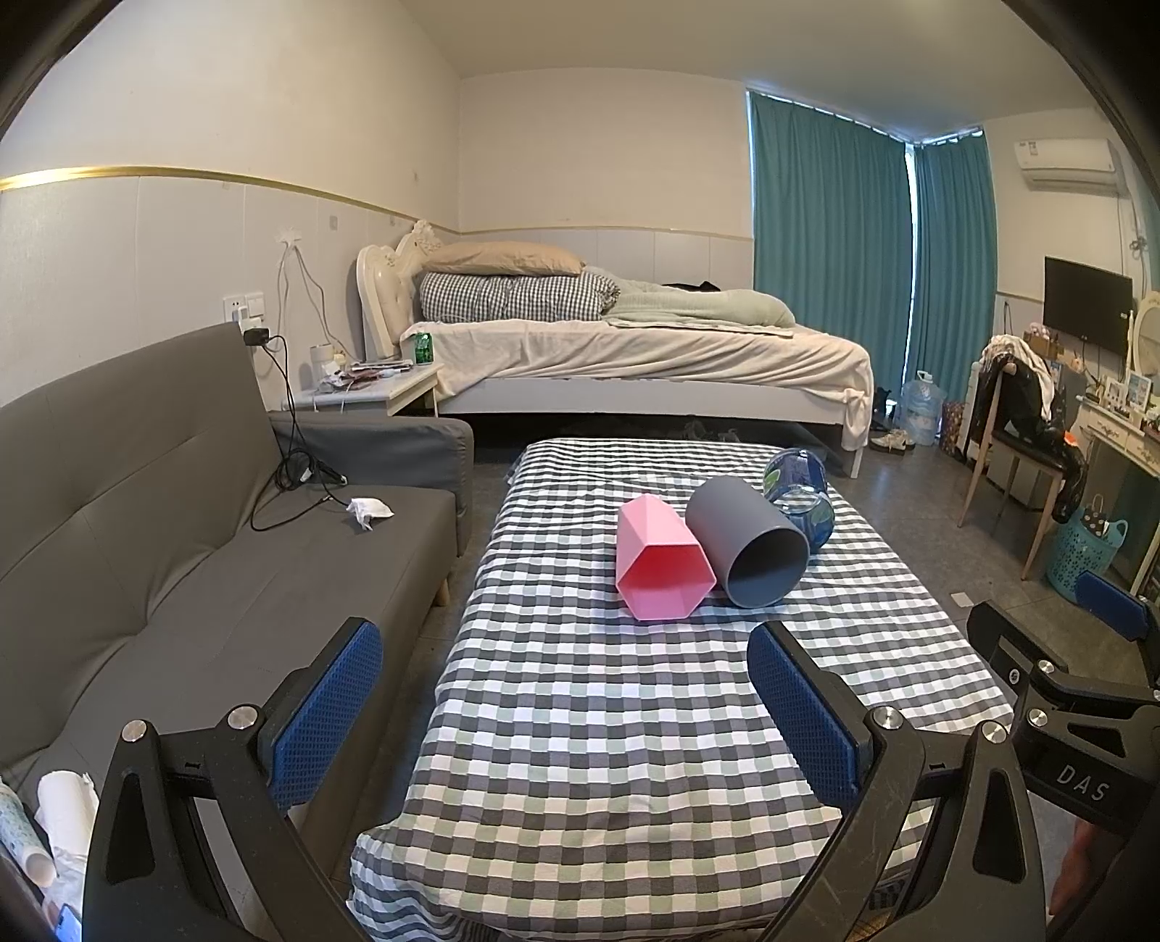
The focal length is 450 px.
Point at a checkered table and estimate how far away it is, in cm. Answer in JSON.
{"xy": [617, 724], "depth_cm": 22.1}
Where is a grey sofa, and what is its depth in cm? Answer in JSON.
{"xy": [182, 543], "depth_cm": 62.7}
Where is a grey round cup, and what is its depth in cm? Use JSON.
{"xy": [747, 540], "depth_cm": 28.8}
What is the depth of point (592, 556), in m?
0.369
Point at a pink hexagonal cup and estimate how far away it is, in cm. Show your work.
Position in the image: (662, 561)
Endpoints: (615, 582), (696, 538)
Apparent size = √((696 − 615)² + (582 − 538)²) = 92 px
Physical size ≈ 6.0 cm
Depth = focal length × physical size ÷ apparent size = 450 × 6.0 ÷ 92 = 29.3 cm
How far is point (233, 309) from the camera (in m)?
0.871
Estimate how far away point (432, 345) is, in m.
1.489
